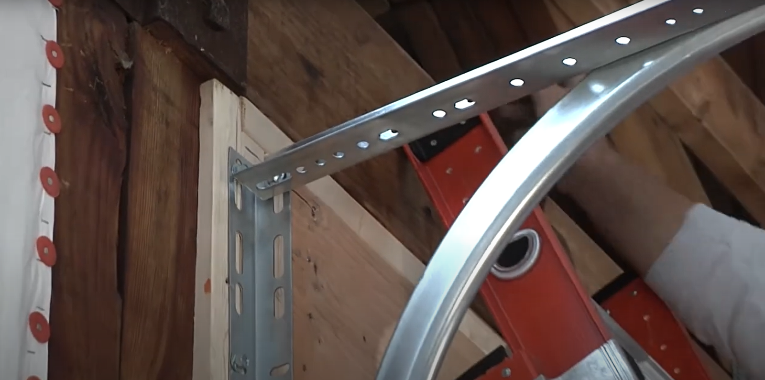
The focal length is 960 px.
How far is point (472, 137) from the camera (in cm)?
80.3
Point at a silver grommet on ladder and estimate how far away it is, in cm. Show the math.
Position in the image: (518, 255)
Edges: (499, 277), (537, 233)
Apparent size = sqrt((537 - 499)^2 + (277 - 233)^2) = 58 px
True size: about 4.8 cm
Distance from the camera = focal length * true size / apparent size = 960 * 4.8 / 58 = 79.4 cm
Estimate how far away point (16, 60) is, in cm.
60.5
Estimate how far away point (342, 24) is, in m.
0.864
